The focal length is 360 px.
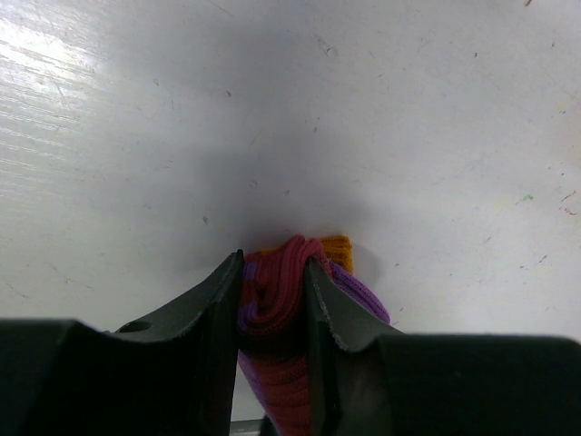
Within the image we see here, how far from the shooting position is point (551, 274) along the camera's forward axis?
24.9 cm

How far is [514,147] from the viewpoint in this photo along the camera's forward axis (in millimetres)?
166

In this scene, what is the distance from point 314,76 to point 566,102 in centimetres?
12.1

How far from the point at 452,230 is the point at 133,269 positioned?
158 millimetres

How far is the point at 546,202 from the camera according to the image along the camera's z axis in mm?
197

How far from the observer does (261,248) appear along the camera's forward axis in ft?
0.525

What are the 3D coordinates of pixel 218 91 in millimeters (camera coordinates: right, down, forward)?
(-23, -42, 115)

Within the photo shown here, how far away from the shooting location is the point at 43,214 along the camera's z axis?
123 mm

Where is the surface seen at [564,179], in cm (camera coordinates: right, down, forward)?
(14.8, -2.2, 19.0)

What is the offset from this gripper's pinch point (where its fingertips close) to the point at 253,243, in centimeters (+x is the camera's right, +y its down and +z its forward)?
(-1.0, -0.7, 0.8)

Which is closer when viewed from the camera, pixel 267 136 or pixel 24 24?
pixel 24 24

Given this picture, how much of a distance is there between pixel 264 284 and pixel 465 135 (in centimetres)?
10.7

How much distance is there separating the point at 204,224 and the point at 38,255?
6.2 cm

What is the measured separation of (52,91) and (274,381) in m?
0.123

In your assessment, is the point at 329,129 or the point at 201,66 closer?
the point at 201,66

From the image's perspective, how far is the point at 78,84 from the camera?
0.338ft

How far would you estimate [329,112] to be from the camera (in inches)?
5.12

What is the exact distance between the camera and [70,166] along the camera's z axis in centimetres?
11.6

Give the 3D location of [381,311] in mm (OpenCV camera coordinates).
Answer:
(43, 42, 164)

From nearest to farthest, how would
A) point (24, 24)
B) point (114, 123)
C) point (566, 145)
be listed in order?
point (24, 24)
point (114, 123)
point (566, 145)

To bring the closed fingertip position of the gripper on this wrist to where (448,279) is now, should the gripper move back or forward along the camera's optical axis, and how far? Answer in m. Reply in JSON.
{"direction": "forward", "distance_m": 0.067}

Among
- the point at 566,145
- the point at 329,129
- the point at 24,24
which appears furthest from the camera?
the point at 566,145

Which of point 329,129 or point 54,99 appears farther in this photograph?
point 329,129

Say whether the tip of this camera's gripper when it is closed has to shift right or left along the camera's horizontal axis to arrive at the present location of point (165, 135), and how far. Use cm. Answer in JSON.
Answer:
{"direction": "left", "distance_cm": 3.6}

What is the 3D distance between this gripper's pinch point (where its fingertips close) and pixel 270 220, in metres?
0.018

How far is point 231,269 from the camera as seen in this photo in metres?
0.122

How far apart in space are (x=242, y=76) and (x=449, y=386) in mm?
107
